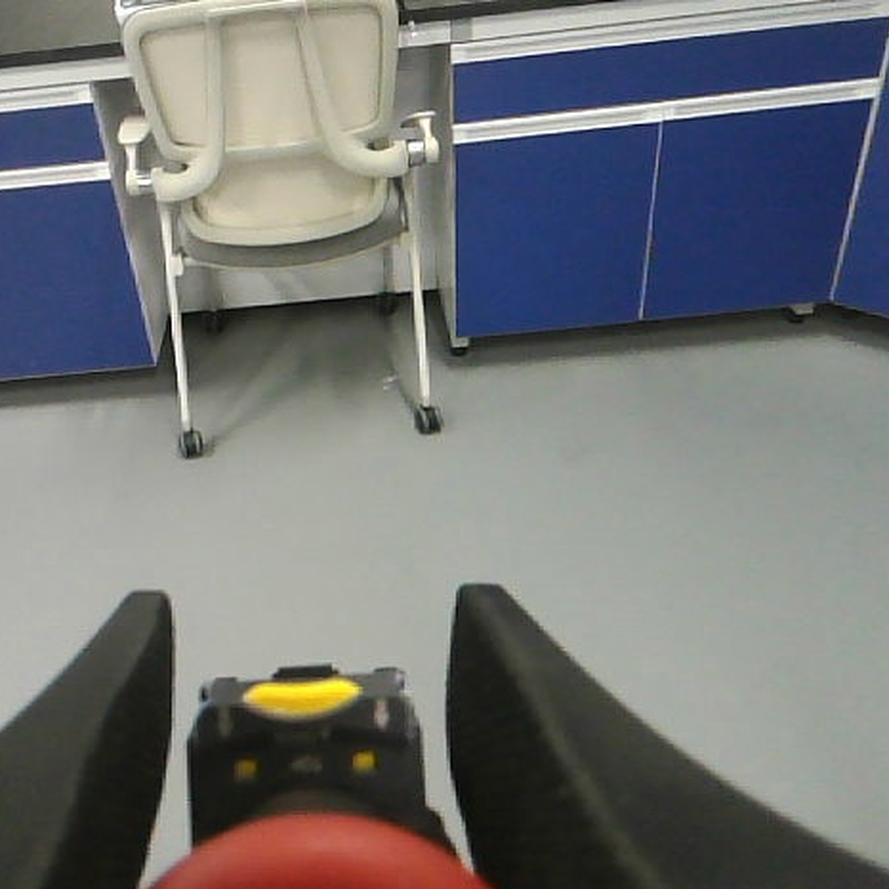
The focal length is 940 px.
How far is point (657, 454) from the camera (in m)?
1.775
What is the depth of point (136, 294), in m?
2.009
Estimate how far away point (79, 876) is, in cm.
7.1
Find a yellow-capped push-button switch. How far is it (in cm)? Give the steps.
Location: (275, 697)
Opposite edges: (245, 702), (357, 695)
Apparent size = √((357 − 245)² + (702 − 695)²) = 112 px
True size ≈ 1.3 cm
Distance from the camera = focal length × true size / apparent size = 940 × 1.3 / 112 = 10.9 cm
